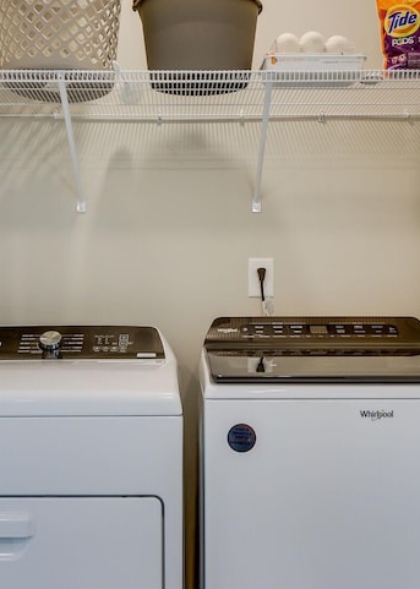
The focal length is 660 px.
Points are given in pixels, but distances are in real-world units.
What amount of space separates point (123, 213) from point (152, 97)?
0.35 meters

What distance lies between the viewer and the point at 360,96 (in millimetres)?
2031

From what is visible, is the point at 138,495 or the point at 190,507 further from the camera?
the point at 190,507

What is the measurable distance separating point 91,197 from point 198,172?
0.34 meters

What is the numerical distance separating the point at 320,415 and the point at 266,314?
32.5 inches

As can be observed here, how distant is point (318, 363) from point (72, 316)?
92cm

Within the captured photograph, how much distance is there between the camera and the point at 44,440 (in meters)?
1.19

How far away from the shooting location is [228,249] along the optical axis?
6.77 ft

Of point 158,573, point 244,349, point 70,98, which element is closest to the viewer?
point 158,573

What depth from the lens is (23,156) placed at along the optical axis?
2.05m

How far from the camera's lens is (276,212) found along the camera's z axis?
2.08 metres

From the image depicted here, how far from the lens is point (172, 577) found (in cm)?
119

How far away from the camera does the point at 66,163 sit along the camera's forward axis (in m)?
2.05

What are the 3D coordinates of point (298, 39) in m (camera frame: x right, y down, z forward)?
(0.23, -0.67, 1.84)

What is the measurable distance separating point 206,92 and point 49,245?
2.16ft

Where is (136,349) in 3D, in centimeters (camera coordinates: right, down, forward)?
(-19, 14, 168)

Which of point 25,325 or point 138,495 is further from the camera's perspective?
point 25,325

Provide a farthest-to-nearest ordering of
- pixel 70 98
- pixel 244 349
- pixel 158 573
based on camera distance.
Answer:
1. pixel 70 98
2. pixel 244 349
3. pixel 158 573

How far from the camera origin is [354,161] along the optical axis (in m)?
2.09

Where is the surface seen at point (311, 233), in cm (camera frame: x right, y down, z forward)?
(31, -19, 208)

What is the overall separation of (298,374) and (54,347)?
0.70 metres

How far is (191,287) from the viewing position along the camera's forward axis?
2051 mm

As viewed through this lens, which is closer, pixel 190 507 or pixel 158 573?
pixel 158 573
